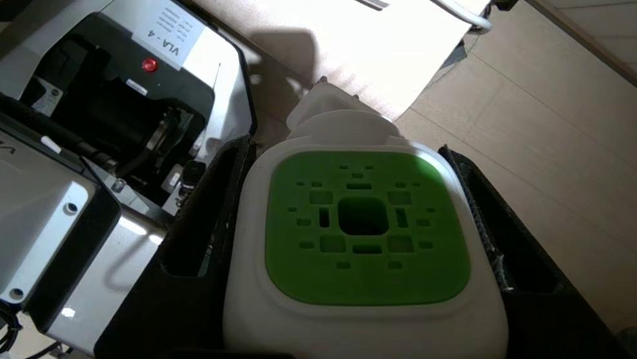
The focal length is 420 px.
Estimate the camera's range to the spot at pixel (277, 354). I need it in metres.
0.061
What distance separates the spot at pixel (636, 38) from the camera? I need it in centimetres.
97.2
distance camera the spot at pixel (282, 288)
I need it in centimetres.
6.8
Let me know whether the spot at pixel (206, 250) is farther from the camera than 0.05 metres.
Yes
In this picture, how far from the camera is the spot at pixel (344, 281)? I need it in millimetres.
69
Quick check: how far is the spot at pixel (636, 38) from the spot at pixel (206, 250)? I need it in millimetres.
1223
